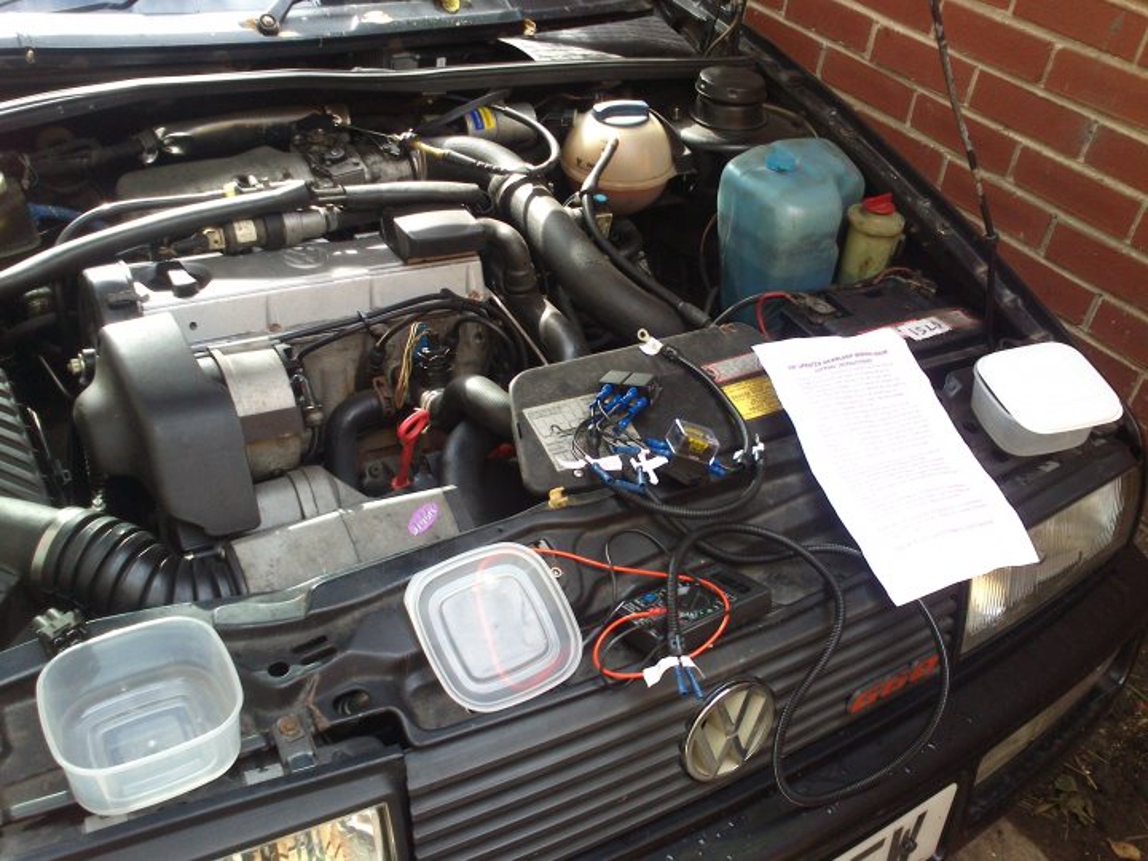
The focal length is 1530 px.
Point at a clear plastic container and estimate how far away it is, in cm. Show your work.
Location: (141, 713)
Edges: (53, 756), (233, 668)
Span in pixels = √((233 − 53)² + (756 − 668)²) = 200 px
Real span ≈ 18.1 cm
Depth = focal length × real span ÷ span in pixels = 1530 × 18.1 ÷ 200 = 138.5 cm
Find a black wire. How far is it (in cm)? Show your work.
Location: (817, 664)
Edges: (705, 526), (900, 766)
Span in pixels = √((900 − 705)² + (766 − 526)²) = 309 px
Real span ≈ 31.1 cm
Depth = focal length × real span ÷ span in pixels = 1530 × 31.1 ÷ 309 = 154.0 cm
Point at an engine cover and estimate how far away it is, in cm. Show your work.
Location: (270, 287)
Edges: (88, 303), (480, 271)
Span in pixels = √((480 − 88)² + (303 − 271)²) = 393 px
Real span ≈ 46.1 cm
Depth = focal length × real span ÷ span in pixels = 1530 × 46.1 ÷ 393 = 179.5 cm
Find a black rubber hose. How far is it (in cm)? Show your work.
Location: (568, 249)
Edges: (450, 137), (664, 335)
Span in pixels = √((664 − 450)² + (335 − 137)²) = 292 px
Real span ≈ 36.5 cm
Depth = focal length × real span ÷ span in pixels = 1530 × 36.5 ÷ 292 = 191.2 cm
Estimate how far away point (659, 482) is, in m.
1.633
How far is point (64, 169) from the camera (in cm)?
196.0
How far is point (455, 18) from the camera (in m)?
2.231
